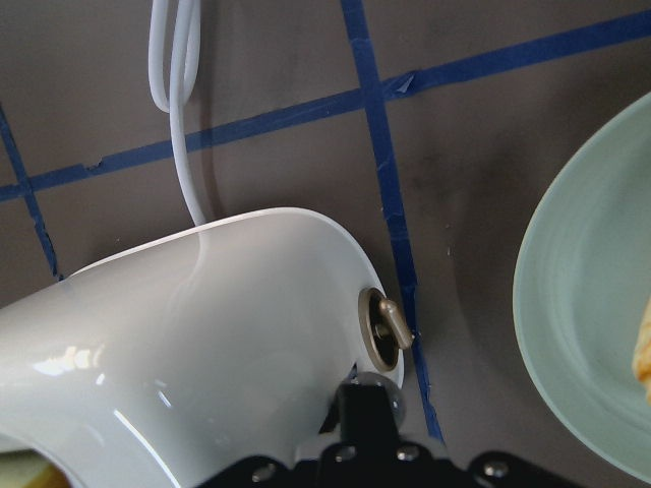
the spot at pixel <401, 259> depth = 25.2 cm.
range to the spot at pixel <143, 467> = 12.1 cm.
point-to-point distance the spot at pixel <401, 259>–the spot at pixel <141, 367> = 15.5 cm.
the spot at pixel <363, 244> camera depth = 25.6 cm.
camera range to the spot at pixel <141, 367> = 12.8 cm.
